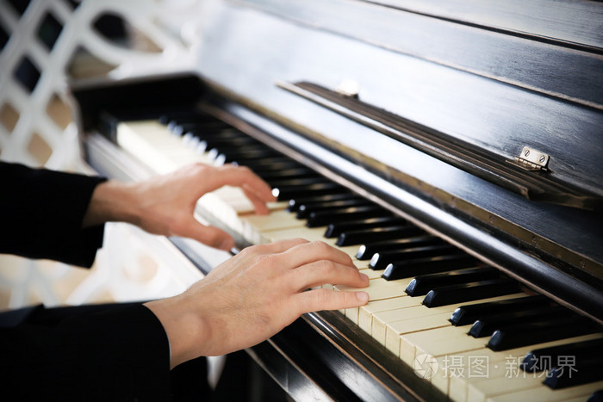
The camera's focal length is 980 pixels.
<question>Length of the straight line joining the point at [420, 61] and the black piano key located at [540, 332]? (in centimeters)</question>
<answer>35.3 cm</answer>
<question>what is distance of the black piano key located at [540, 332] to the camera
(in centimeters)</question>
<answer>75.8 cm</answer>
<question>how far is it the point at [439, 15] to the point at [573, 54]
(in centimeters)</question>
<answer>18.7 cm</answer>
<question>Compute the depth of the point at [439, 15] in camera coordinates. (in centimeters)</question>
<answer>97.5 cm</answer>
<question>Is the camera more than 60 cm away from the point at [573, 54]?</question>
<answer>Yes</answer>
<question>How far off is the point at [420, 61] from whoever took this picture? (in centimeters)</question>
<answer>100.5 cm</answer>
